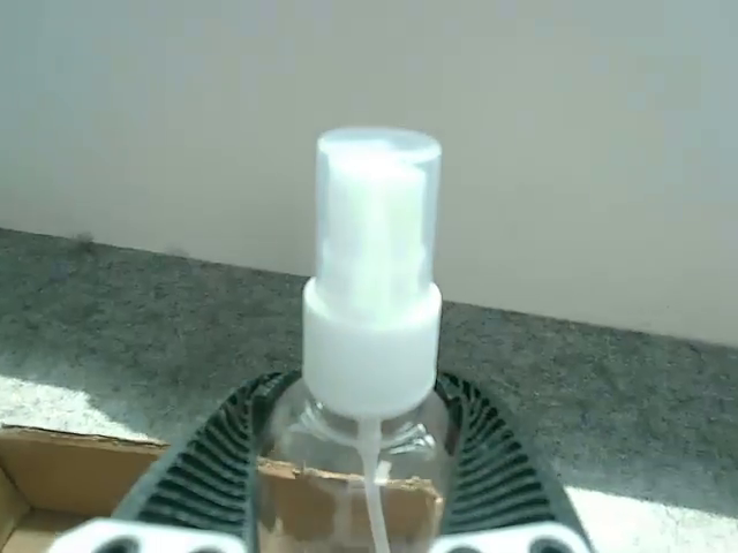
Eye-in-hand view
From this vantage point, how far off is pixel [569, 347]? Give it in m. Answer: approximately 0.279 meters
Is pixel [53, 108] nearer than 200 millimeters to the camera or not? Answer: no
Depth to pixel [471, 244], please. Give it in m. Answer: approximately 0.284 meters
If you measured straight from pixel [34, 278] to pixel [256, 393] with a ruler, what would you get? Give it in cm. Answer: approximately 25.4 centimeters
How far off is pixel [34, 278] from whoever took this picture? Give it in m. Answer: approximately 0.295 meters
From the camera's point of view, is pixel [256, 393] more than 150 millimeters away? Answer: no
